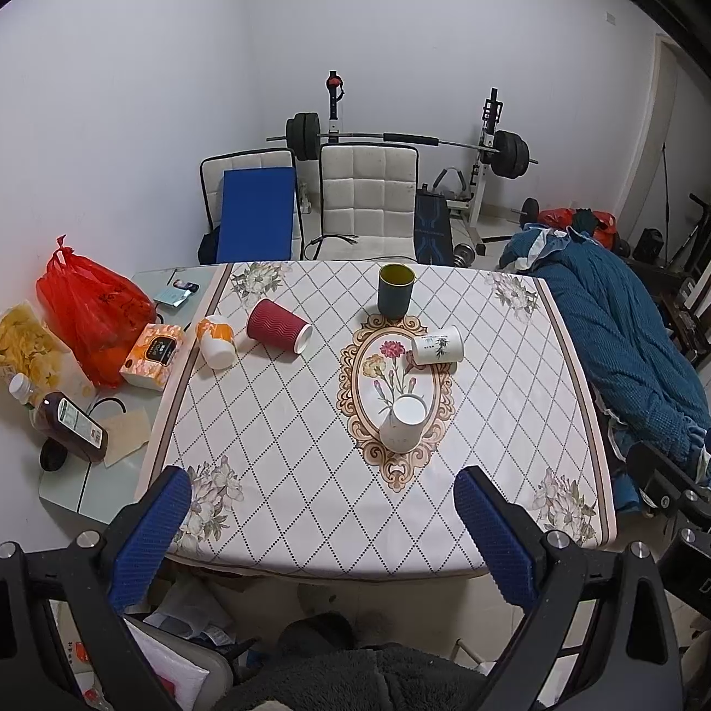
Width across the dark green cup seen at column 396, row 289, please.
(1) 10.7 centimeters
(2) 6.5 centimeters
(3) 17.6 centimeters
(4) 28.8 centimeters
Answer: 2
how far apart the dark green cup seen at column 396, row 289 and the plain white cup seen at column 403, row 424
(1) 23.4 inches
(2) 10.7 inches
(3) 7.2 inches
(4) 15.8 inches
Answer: 2
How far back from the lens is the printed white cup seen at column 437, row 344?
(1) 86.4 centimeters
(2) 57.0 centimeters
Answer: 2
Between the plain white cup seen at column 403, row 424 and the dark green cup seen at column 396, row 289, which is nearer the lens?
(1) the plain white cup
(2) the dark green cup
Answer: 1
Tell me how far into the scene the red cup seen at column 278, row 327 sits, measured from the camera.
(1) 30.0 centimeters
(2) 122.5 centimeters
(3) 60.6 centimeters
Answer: 3
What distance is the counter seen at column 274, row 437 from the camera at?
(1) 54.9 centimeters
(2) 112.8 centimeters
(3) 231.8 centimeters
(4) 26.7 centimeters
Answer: 1
